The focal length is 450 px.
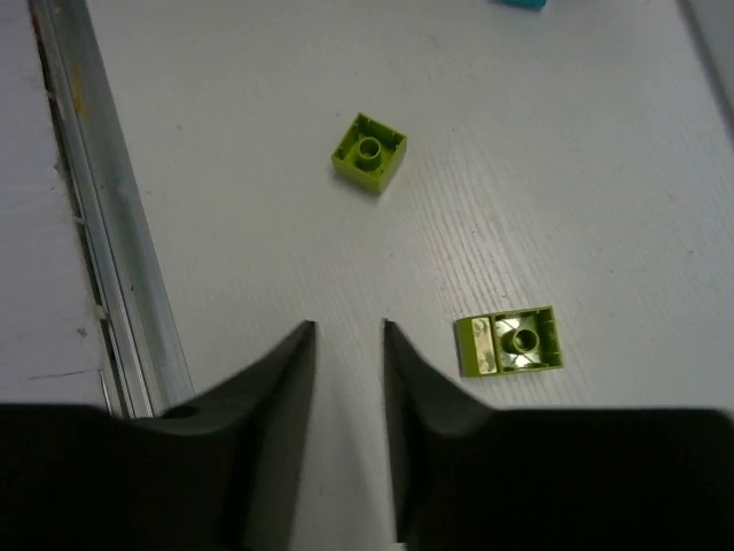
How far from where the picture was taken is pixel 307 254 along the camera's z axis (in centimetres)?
26.4

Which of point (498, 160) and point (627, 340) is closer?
point (627, 340)

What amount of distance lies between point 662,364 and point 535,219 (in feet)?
0.340

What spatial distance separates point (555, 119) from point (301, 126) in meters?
0.155

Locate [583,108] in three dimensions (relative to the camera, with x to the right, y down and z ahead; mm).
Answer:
(130, -105, 268)

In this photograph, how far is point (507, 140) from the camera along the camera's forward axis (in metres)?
0.268

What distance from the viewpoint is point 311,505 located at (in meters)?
0.239

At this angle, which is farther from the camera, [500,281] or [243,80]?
[243,80]

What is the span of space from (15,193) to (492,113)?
0.303 meters

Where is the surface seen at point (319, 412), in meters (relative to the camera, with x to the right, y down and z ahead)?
(-0.027, 0.072, 0.248)

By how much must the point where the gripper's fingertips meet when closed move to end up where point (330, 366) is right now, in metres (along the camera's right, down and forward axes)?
(-0.014, 0.031, 0.103)

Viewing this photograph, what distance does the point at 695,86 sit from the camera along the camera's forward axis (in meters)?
0.266

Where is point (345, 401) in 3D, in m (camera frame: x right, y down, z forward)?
(-0.012, 0.066, 0.248)

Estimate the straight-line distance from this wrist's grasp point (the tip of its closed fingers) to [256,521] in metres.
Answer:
0.081

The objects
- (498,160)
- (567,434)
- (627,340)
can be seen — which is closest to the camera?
(567,434)

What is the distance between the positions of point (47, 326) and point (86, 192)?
0.281 feet

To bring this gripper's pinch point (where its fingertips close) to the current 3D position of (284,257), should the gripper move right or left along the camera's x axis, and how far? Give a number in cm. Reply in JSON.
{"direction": "left", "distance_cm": 4.2}

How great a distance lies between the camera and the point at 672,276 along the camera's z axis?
0.814 ft

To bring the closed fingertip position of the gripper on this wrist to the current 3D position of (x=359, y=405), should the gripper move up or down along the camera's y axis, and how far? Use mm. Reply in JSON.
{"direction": "down", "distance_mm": 51}

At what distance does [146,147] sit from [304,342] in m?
0.228

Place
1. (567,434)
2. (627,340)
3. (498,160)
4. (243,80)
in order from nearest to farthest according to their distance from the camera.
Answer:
(567,434) → (627,340) → (498,160) → (243,80)

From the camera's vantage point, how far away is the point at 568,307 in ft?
0.817

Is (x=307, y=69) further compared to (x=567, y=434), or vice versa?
(x=307, y=69)

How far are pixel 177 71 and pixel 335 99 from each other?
0.108m

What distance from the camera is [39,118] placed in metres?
0.290

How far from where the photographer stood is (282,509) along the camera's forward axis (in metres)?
0.092

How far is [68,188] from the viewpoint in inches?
10.99
